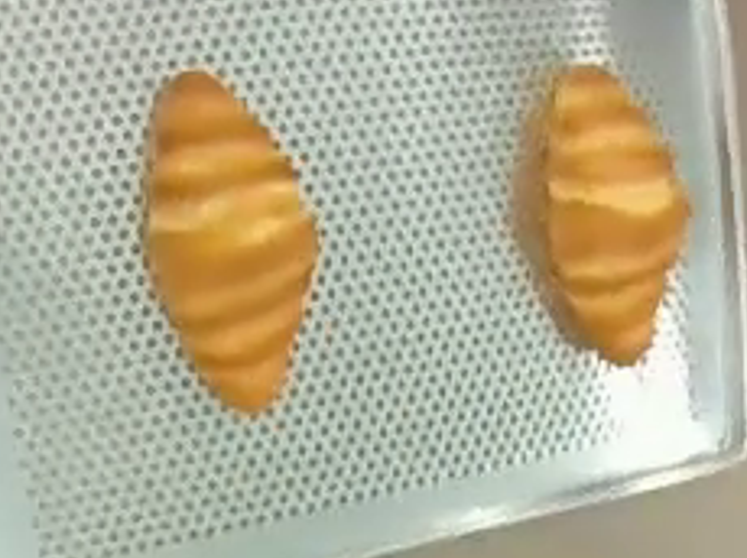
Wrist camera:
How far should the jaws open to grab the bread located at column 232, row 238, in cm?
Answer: ~7.0cm
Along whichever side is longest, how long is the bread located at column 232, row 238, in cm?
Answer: ~13.4cm
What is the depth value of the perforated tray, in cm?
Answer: ~51.5cm
